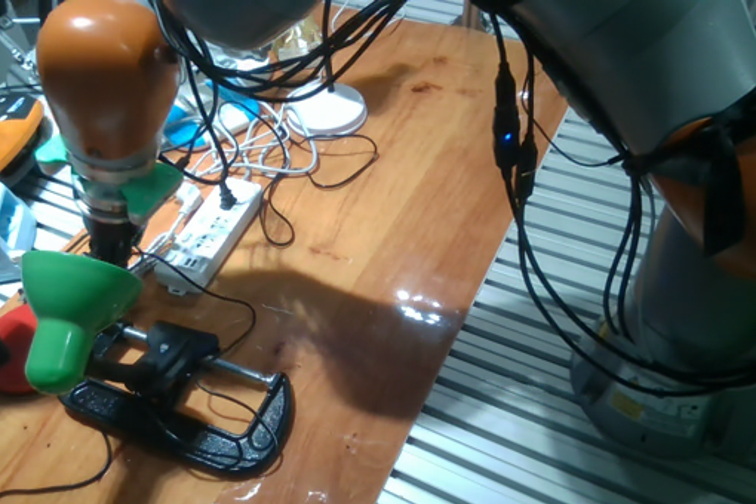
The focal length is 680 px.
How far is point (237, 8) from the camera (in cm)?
53.3
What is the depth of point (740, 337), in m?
0.65
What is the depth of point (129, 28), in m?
0.61
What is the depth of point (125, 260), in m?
0.95
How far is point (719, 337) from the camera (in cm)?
65.2
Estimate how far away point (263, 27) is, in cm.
55.8
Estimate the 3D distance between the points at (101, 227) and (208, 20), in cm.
37.1
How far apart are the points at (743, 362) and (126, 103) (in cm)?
63.9
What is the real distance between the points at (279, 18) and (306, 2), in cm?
2.5
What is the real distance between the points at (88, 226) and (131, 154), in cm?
17.1
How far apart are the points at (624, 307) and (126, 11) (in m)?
0.56
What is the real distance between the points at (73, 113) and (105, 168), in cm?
8.6
